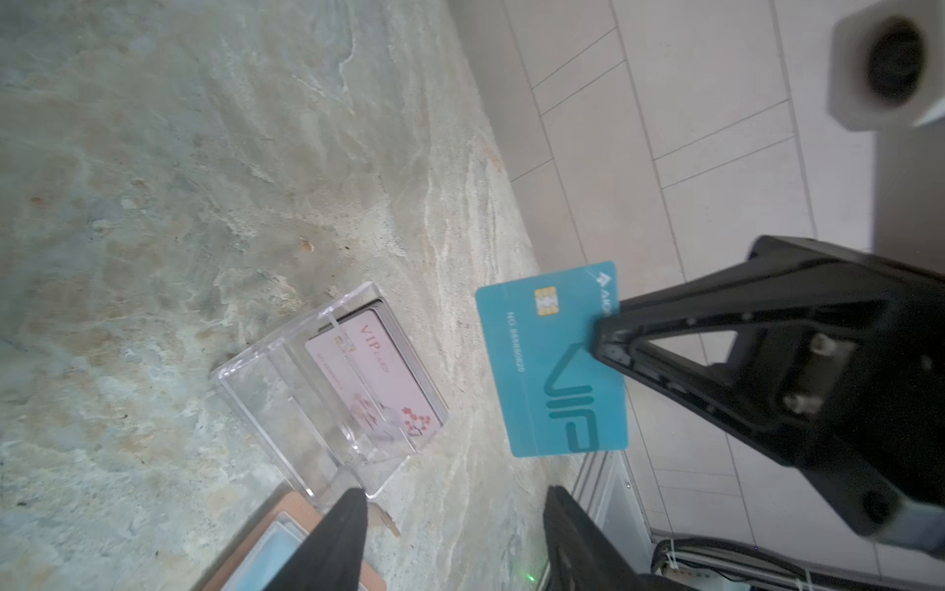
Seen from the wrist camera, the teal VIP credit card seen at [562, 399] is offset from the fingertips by 2.2 inches to the right.
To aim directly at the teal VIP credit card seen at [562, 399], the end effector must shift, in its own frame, down.
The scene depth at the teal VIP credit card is 6.9 inches.
